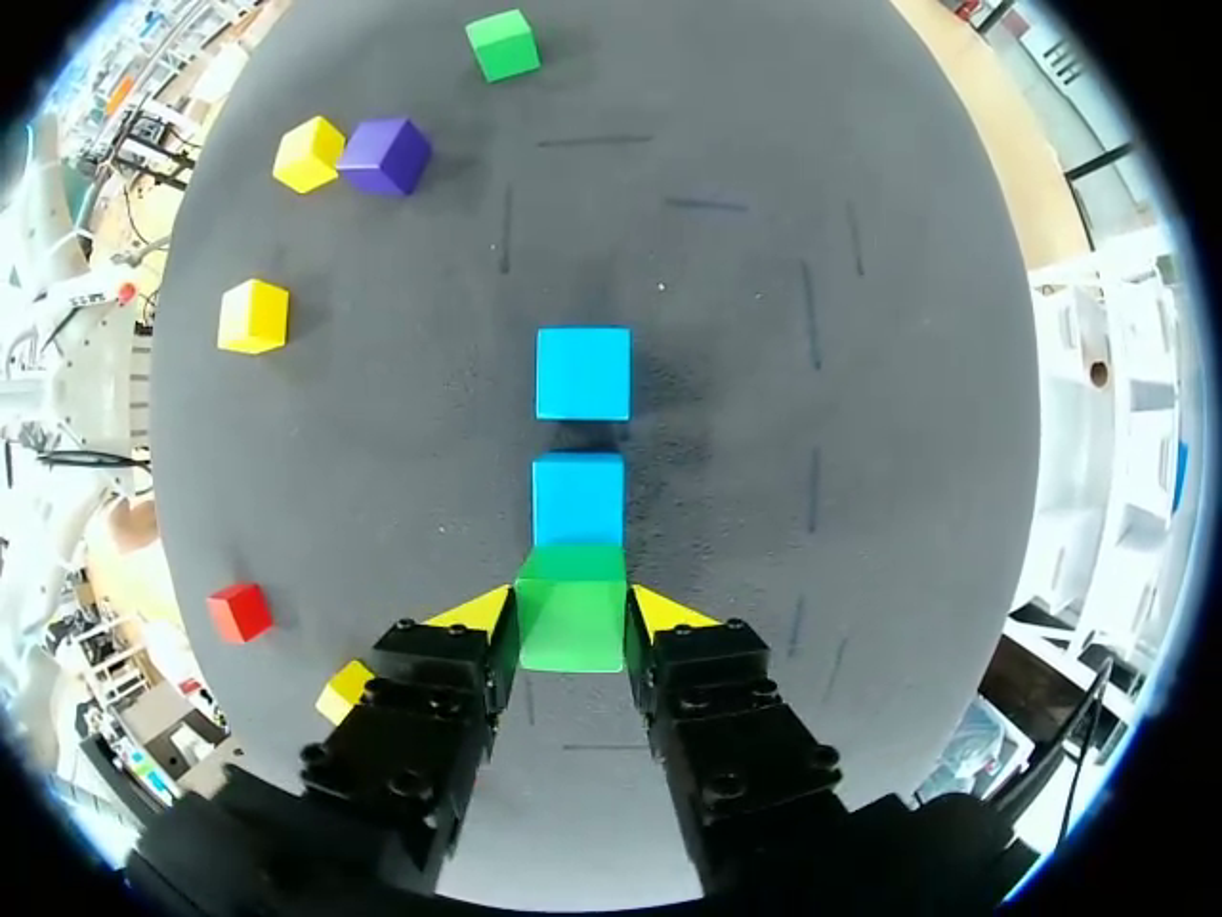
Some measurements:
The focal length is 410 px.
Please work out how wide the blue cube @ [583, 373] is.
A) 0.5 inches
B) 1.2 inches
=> B
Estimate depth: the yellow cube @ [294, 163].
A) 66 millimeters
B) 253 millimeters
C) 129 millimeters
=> C
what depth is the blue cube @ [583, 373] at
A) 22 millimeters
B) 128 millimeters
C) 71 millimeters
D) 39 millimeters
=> B
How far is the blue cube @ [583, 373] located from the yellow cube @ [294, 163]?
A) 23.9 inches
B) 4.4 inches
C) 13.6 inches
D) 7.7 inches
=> D
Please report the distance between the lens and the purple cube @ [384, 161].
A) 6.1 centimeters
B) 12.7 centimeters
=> B
